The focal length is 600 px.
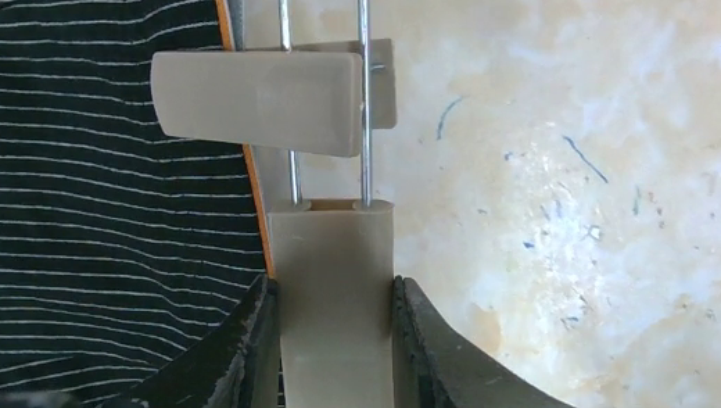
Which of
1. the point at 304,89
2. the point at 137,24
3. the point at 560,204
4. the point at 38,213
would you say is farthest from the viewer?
the point at 560,204

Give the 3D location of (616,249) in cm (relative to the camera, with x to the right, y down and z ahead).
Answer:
(9.8, 1.8, 23.4)

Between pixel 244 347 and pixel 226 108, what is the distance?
0.06 meters

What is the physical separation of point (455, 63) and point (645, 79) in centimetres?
7.2

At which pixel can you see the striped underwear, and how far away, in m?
(60, 203), 0.211 m

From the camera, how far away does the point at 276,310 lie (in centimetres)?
11.8

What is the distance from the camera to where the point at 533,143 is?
23.0 cm

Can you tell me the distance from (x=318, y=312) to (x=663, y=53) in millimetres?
170

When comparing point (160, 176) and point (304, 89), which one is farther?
point (160, 176)

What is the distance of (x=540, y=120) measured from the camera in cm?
23.0

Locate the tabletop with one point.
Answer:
(642, 160)

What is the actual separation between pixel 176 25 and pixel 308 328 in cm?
10.3

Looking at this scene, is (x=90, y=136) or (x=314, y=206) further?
(x=90, y=136)

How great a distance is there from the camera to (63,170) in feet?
0.69

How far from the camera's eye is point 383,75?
5.87 inches

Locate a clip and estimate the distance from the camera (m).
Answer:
[258,100], 0.136 m

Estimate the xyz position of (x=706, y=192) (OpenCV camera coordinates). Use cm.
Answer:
(13.2, -0.4, 23.2)

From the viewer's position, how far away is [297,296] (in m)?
0.14

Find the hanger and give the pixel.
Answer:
[330, 238]

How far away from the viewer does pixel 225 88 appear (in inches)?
5.42

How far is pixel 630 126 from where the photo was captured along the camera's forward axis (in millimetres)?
230
